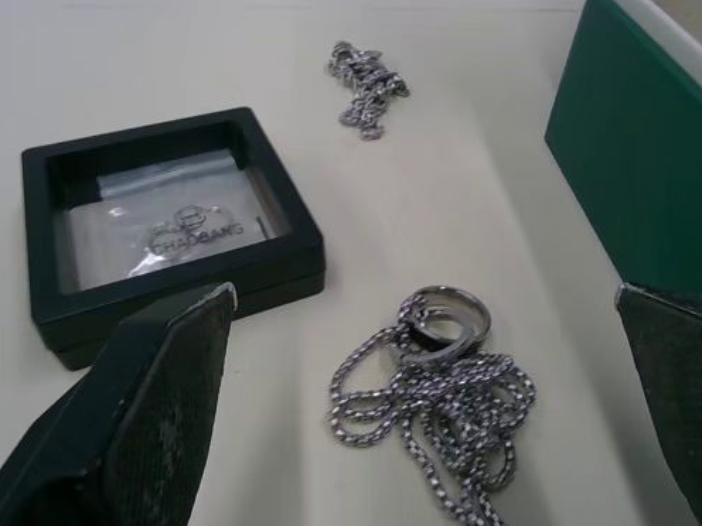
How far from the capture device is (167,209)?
0.174 m

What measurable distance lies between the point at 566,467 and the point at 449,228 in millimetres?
78

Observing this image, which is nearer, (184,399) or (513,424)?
(184,399)

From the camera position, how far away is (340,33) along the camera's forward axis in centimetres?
25.9

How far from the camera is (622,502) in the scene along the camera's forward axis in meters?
0.119

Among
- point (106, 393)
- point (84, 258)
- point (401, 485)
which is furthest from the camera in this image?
point (84, 258)

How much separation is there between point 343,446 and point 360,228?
0.069m

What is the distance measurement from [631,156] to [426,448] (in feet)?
0.332

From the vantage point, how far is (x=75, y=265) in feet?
0.512

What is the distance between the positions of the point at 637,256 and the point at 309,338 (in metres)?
0.095

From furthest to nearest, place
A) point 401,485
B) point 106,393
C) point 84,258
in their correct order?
point 84,258 → point 401,485 → point 106,393

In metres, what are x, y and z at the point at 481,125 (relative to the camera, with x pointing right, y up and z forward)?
(0.051, 0.054, 0.215)

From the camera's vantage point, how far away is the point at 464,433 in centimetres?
12.6

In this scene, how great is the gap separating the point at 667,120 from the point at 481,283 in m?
0.066

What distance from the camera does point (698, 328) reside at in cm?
7.5

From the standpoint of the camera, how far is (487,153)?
0.203 meters

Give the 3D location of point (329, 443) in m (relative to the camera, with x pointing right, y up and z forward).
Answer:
(-0.005, -0.040, 0.125)

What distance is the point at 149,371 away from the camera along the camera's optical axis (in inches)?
2.73

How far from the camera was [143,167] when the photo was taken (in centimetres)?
18.7

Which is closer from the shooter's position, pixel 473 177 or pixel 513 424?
pixel 513 424

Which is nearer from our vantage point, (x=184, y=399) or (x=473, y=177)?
(x=184, y=399)

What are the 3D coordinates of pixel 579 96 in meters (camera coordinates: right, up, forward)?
(0.077, 0.056, 0.183)
